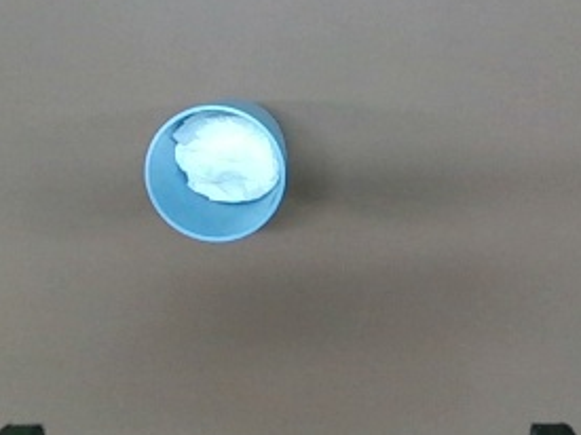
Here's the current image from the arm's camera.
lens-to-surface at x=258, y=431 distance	621 mm.
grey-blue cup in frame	Yep.
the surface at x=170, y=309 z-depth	598 mm.
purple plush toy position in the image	Not found.
